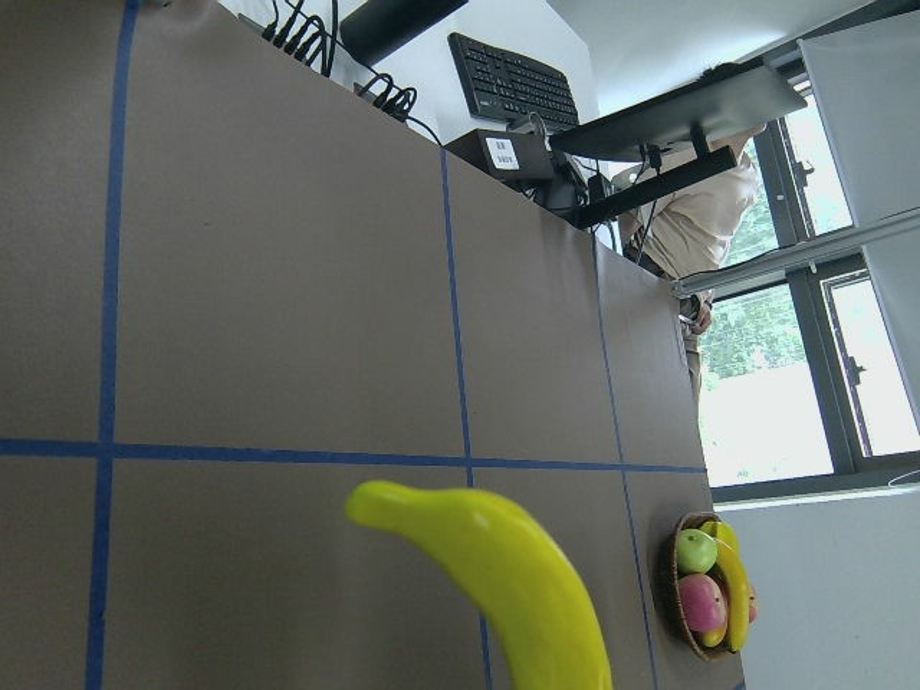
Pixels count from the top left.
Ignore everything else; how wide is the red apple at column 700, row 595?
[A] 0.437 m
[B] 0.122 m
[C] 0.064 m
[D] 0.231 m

C

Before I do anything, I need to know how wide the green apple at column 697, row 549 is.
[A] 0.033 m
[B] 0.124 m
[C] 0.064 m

C

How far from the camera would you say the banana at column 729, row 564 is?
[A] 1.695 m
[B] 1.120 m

B

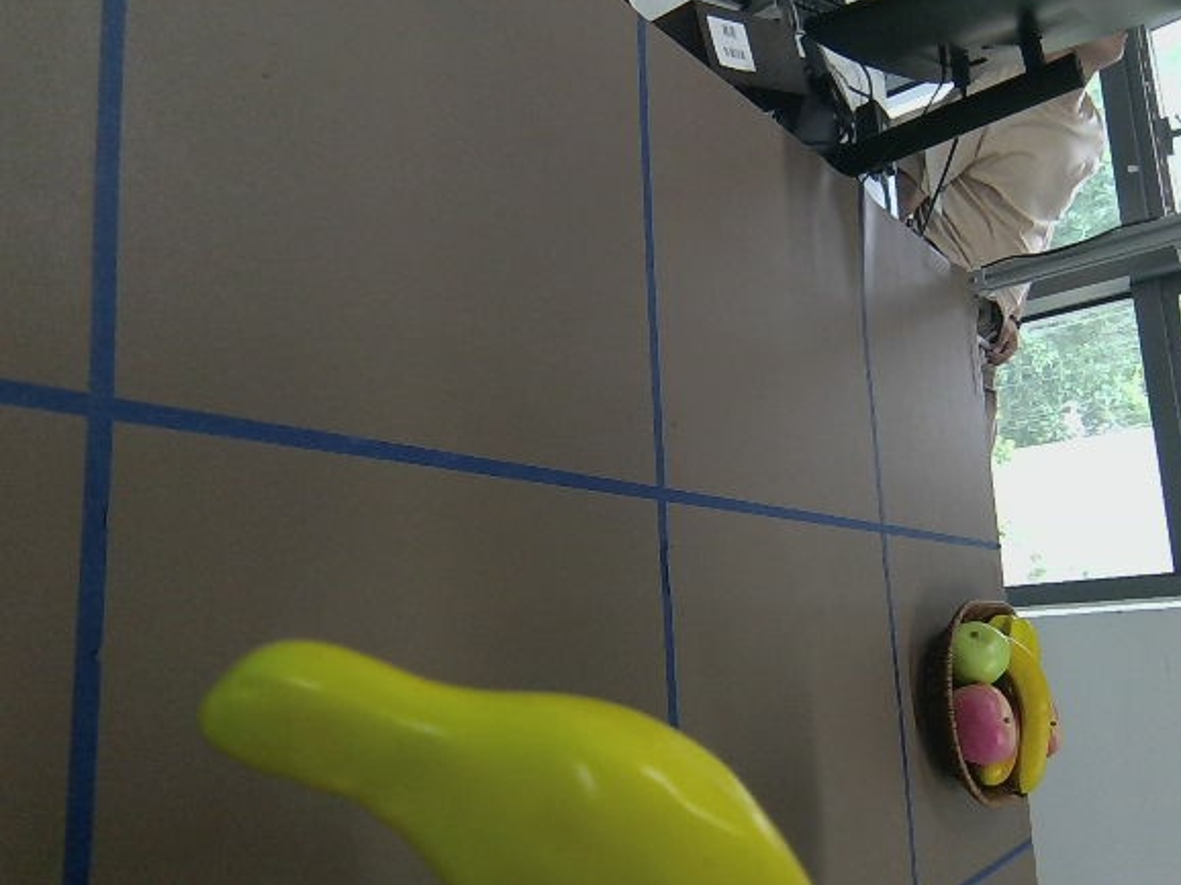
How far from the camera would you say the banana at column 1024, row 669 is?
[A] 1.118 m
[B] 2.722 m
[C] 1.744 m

A

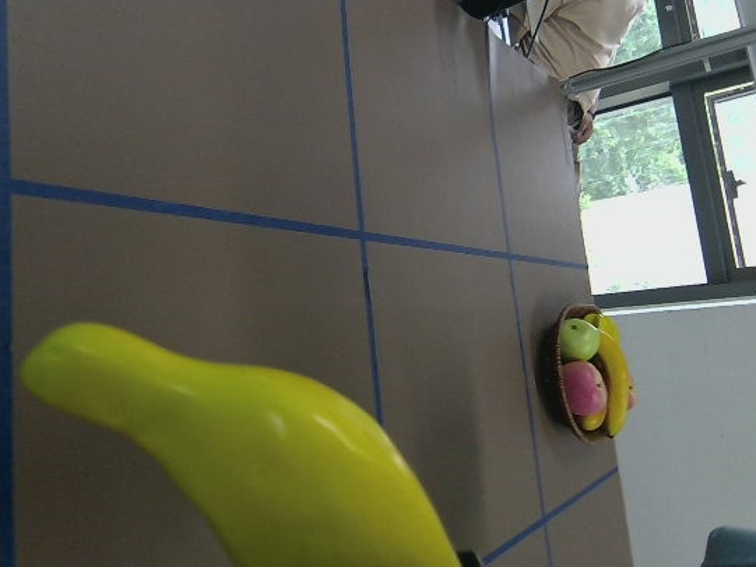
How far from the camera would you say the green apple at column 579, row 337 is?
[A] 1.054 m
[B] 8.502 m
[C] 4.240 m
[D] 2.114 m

A

